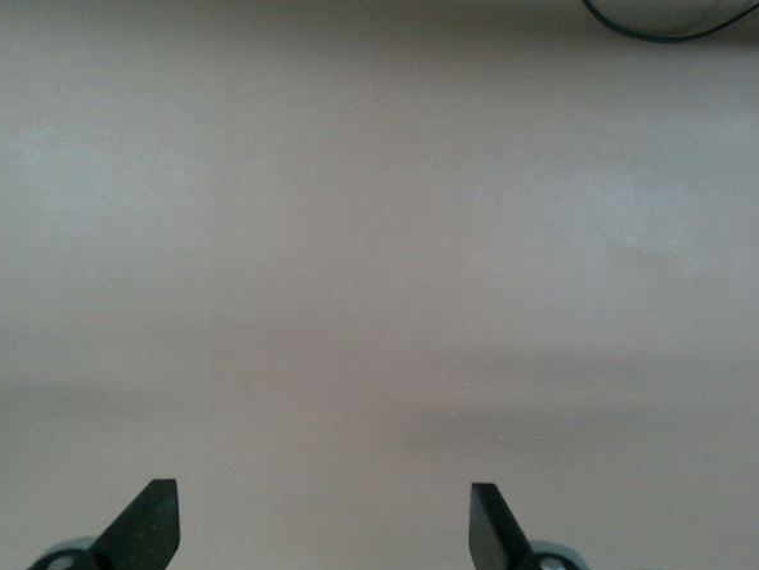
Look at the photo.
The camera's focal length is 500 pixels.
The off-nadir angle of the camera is 7°.
